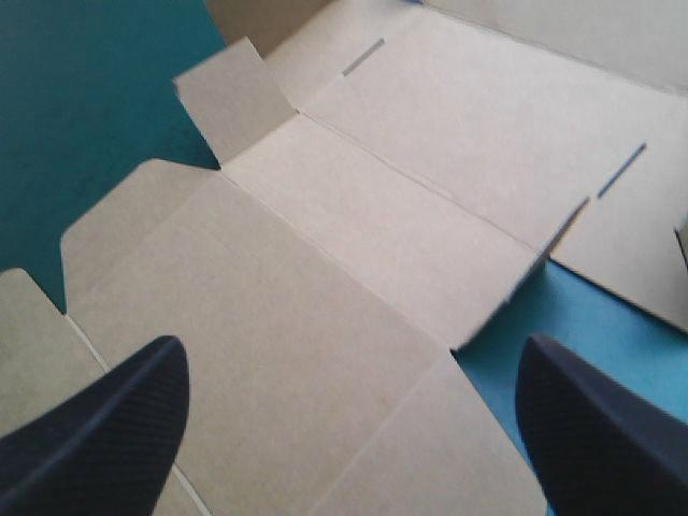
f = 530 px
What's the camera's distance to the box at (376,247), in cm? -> Roughly 40.8 centimetres
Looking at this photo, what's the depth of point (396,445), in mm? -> Roughly 327 millimetres
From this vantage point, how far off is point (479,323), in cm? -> Roughly 35.4 centimetres
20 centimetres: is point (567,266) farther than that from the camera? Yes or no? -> Yes
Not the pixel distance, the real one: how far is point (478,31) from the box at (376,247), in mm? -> Roughly 253 millimetres
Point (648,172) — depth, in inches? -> Roughly 15.1 inches
